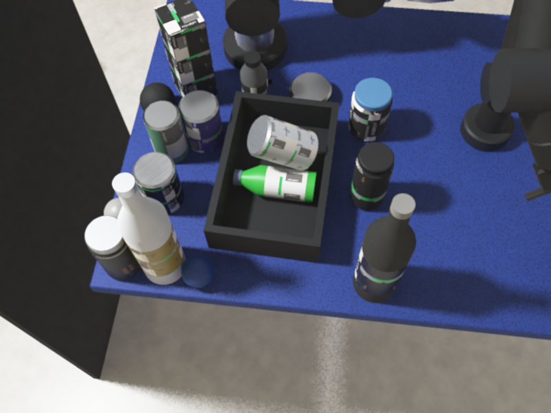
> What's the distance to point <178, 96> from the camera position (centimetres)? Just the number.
123.9
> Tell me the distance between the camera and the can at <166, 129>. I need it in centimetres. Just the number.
105.9
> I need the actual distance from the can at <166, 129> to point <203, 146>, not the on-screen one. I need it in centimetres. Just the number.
10.8
